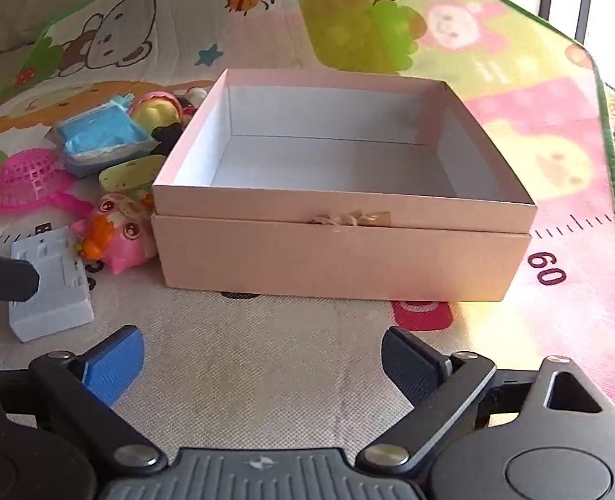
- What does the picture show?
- A gripper faces an open, empty pink box on a colorful play mat, with a pile of small toys and other items to its left.
- How far away does the open pink box at pixel (x=341, y=245) sit from the point where this was shot? Report lengths in centimeters. Roughly is fine.
- Roughly 21 cm
- How much further from the camera does the blue packet at pixel (x=103, y=134) appear to be than the play mat at pixel (x=313, y=358)? Report lengths in centimeters. Roughly is fine.
- Roughly 8 cm
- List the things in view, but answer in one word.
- Clutter
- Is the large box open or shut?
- open
- the depth at the pink strainer at pixel (x=29, y=179)? Report lengths in centimeters. Roughly is fine.
- Roughly 27 cm
